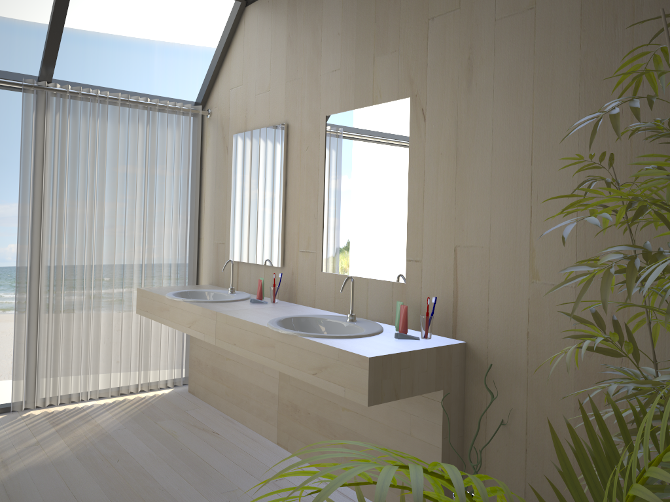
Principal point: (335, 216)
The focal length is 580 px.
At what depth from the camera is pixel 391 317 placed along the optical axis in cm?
274

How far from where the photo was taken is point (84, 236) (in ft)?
12.5

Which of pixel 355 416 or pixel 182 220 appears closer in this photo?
pixel 355 416

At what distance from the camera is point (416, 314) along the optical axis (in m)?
2.61

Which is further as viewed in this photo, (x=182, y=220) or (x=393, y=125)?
(x=182, y=220)

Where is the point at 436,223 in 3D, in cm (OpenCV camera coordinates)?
(45, 3, 254)

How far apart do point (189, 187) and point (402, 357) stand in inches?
104

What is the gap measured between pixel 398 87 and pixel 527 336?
1282 millimetres

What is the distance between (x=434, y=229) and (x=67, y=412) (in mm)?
2710

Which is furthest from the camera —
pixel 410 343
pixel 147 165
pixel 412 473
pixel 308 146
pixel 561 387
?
pixel 147 165

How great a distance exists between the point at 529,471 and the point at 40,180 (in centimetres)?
321

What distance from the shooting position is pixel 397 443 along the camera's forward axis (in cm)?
249

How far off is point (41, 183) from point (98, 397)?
1.51 m

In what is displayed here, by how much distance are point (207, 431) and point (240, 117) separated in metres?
2.03

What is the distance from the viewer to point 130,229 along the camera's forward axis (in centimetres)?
403

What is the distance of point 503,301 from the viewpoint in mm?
2248

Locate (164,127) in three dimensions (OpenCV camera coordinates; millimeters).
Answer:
(-1222, -640, 4152)

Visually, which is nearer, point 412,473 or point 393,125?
point 412,473

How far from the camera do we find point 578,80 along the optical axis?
6.67ft

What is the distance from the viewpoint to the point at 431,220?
256 centimetres

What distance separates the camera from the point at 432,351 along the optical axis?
2.26 metres

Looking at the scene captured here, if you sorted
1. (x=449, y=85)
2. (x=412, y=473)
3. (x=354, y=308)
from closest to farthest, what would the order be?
1. (x=412, y=473)
2. (x=449, y=85)
3. (x=354, y=308)

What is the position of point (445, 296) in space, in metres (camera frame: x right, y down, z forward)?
(0.47, 0.34, 2.48)
